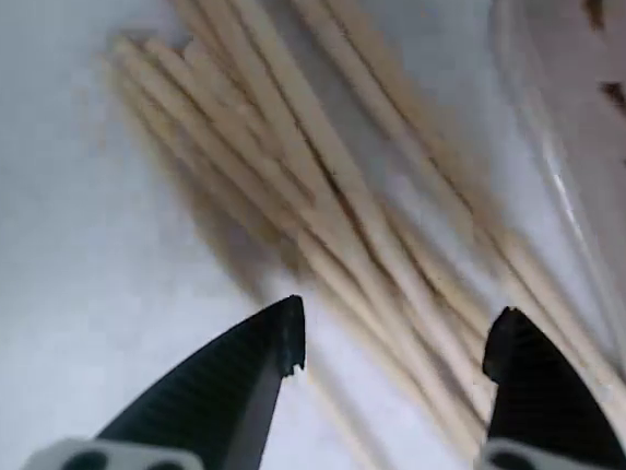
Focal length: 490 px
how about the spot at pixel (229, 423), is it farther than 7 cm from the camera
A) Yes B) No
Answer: A
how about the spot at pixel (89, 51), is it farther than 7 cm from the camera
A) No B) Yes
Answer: B
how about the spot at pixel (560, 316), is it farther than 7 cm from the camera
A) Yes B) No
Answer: A
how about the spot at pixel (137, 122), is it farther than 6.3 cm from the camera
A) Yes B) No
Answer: A
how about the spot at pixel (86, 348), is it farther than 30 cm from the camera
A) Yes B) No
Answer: B
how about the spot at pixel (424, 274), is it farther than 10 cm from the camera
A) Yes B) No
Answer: A
